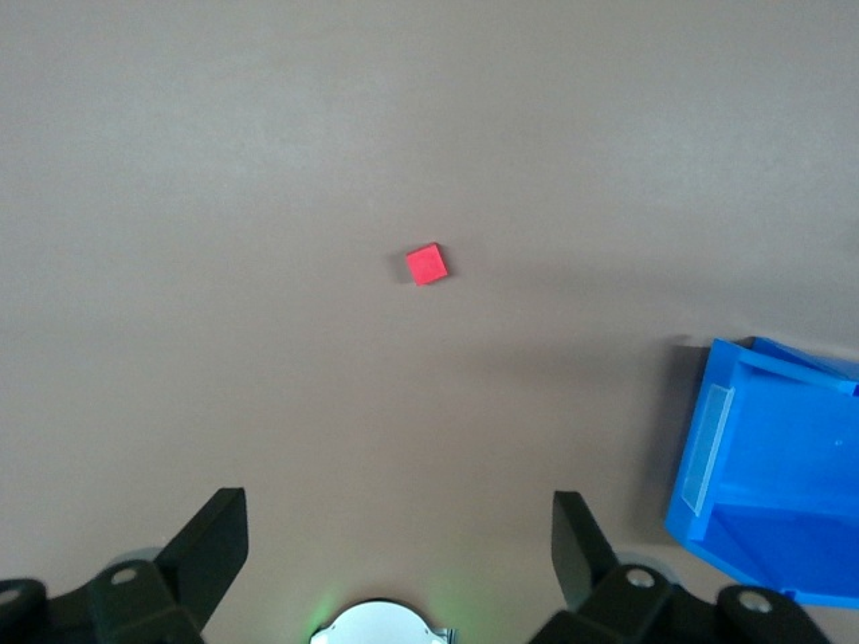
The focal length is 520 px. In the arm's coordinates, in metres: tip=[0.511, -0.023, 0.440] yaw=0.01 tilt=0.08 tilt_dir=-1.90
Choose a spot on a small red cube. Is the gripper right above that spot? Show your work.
Small red cube: at (424, 262)
Spot straight below the gripper: (434, 321)
Offset right in the picture ≈ -0.009 m
Offset up in the picture ≈ 0.067 m
Picture right, in the arm's axes = (cos(yaw), sin(yaw)) = (cos(0.01), sin(0.01)) = (1.000, 0.010)
Picture up, in the arm's axes = (-sin(yaw), cos(yaw)) = (-0.010, 1.000)
Move = offset right · picture right + offset up · picture up = -0.009 · (1.000, 0.010) + 0.067 · (-0.010, 1.000) = (-0.010, 0.067) m
Goal = tip + move = (0.511, -0.023) + (-0.010, 0.067) = (0.501, 0.044) m
Length of the move = √((-0.010)² + 0.067²) = 0.068 m
Lined up (within 0.02 m)? 0.068 ≥ 0.02, so no
